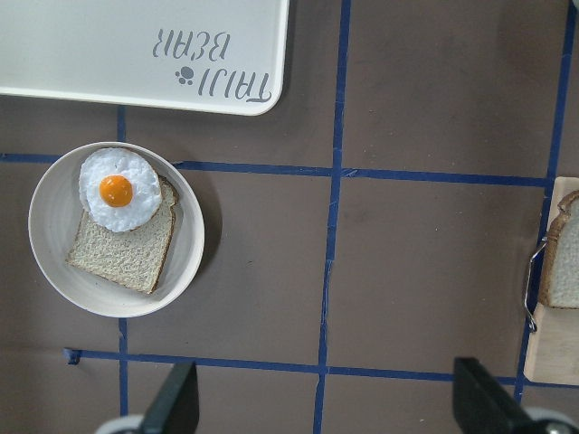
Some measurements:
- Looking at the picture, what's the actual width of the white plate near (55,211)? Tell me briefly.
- The white plate near (55,211): about 0.197 metres.
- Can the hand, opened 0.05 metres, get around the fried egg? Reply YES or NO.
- NO
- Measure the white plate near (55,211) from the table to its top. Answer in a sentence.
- It stands 0.027 metres high.
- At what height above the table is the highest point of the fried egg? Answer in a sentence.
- Its top is 0.037 metres up.
